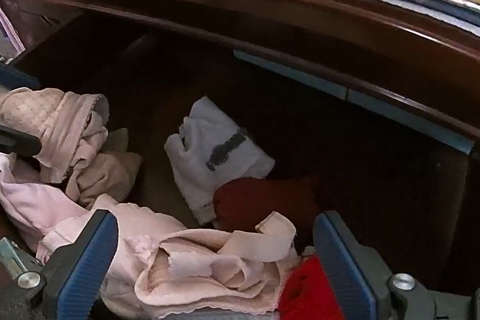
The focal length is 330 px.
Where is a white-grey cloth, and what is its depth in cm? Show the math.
Position in the image: (209, 152)
Opposite edges: (180, 191), (240, 129)
Size in the image = √((240 − 180)² + (191 − 129)²) = 86 px
True size ≈ 6.2 cm
Depth = focal length × true size / size in the image = 330 × 6.2 / 86 = 23.8 cm
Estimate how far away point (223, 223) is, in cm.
18.9
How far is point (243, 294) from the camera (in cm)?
16.2
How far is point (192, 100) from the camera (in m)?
0.31
